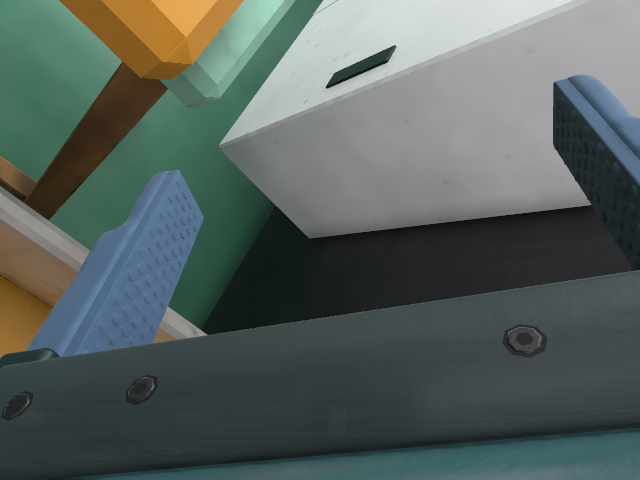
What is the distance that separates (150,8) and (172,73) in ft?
0.13

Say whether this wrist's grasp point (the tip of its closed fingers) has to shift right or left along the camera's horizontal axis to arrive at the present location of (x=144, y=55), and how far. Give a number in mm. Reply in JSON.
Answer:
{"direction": "left", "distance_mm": 100}

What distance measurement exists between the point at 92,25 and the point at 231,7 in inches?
2.89

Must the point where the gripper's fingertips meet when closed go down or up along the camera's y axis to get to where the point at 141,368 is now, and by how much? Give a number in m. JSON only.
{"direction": "down", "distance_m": 0.044}

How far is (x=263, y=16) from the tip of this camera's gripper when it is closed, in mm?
237

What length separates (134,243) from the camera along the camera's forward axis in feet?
0.42

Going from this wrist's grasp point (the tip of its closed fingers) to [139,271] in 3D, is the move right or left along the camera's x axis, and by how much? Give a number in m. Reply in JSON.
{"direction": "left", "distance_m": 0.057}

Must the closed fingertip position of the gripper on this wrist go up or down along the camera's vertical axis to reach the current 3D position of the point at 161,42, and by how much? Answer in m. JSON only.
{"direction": "up", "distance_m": 0.072}

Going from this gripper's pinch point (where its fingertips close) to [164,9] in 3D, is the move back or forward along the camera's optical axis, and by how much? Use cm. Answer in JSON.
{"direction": "forward", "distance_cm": 8.7}

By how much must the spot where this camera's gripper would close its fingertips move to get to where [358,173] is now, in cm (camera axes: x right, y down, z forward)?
(4.1, -6.5, 52.4)

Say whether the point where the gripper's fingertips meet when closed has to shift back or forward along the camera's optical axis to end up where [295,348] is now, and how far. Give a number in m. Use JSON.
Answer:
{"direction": "back", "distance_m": 0.084}

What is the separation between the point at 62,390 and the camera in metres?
0.07

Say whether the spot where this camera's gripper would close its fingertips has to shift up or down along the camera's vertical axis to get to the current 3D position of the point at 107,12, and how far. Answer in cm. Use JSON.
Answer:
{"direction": "up", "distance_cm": 8.2}

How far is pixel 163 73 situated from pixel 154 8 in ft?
0.12

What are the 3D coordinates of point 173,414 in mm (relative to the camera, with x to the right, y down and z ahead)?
(-19, 22, 63)

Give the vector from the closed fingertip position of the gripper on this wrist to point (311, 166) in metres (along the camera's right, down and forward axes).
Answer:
(-0.024, -0.080, 0.557)

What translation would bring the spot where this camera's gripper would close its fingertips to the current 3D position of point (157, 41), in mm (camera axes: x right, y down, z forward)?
(-91, -72, 92)

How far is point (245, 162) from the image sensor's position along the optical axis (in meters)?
0.77

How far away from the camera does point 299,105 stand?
64.8cm

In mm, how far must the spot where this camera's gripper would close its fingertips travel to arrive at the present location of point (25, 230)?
212
